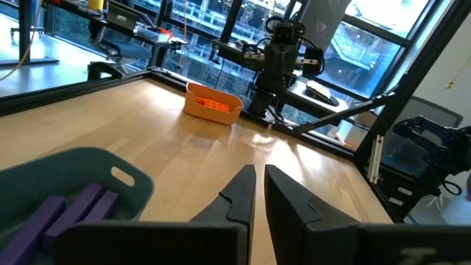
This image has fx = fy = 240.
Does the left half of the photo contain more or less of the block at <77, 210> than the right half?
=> More
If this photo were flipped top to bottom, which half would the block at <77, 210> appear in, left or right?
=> Left
